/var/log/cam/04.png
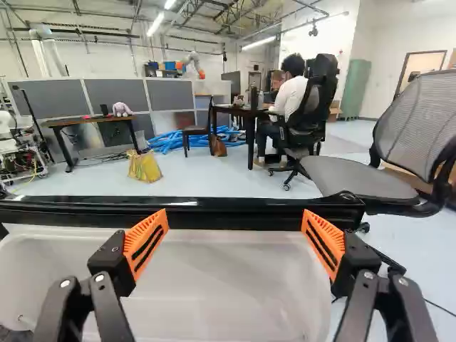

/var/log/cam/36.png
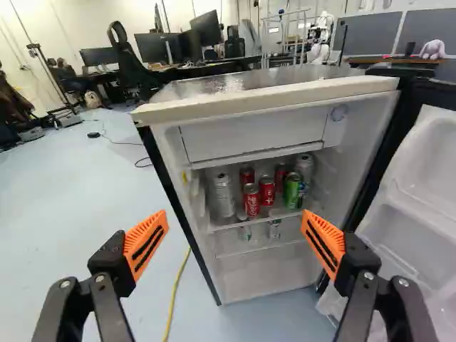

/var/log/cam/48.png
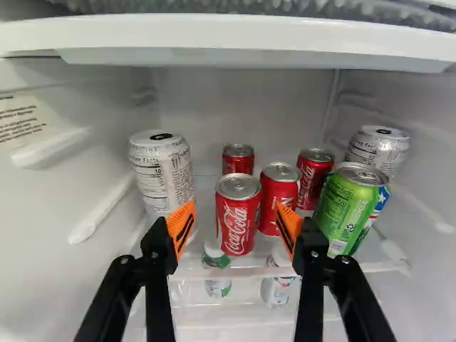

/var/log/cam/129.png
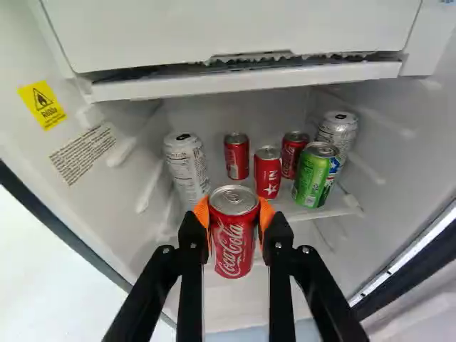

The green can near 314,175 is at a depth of 0.29 metres.
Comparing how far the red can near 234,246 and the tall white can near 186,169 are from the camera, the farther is the tall white can.
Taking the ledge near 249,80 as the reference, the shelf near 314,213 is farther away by 0.15 metres.
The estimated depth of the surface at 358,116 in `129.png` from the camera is 0.31 metres.
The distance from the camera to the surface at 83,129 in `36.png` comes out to 3.14 metres.
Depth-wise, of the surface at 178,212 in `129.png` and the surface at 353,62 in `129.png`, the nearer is the surface at 353,62 in `129.png`.
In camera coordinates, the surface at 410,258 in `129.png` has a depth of 0.26 metres.
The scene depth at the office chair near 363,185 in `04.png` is 0.77 metres.
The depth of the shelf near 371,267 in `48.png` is 0.23 metres.
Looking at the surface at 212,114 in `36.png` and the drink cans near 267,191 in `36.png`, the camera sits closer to the surface at 212,114 in `36.png`.
